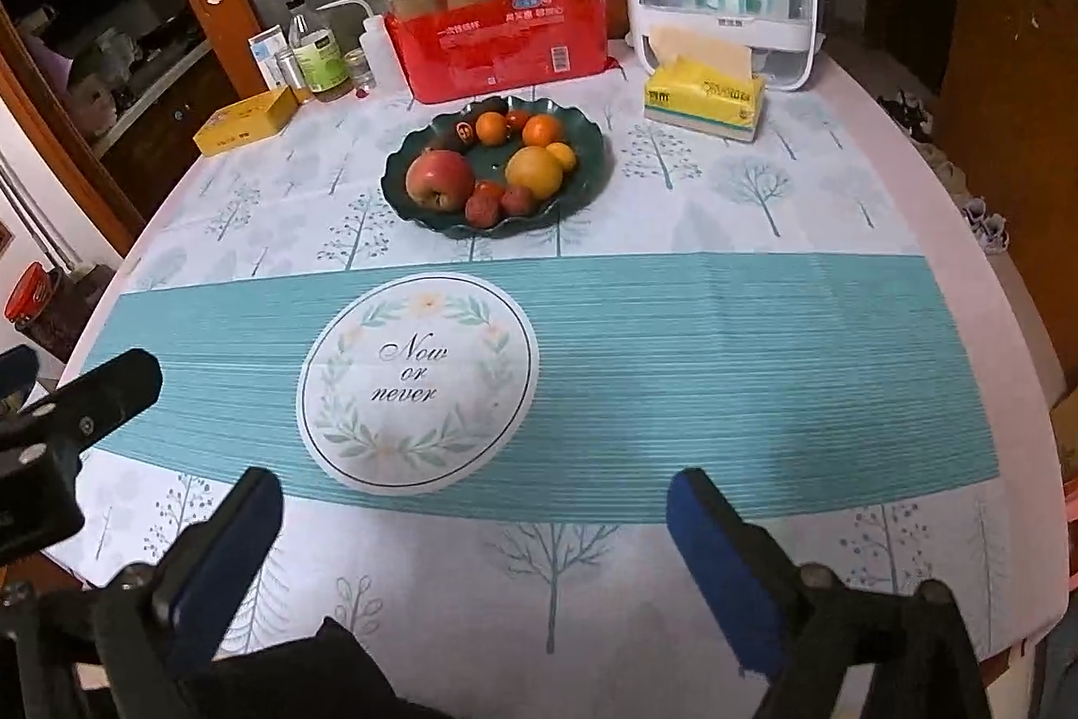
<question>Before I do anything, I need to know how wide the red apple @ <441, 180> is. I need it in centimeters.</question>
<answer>Roughly 6.6 centimeters.</answer>
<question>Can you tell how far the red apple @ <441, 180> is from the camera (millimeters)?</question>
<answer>Roughly 440 millimeters.</answer>
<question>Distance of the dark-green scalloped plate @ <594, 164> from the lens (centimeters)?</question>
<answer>Roughly 45.1 centimeters.</answer>
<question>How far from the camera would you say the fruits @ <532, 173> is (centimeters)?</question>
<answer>Roughly 43.5 centimeters.</answer>
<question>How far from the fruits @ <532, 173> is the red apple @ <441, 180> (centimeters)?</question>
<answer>Roughly 8.4 centimeters.</answer>
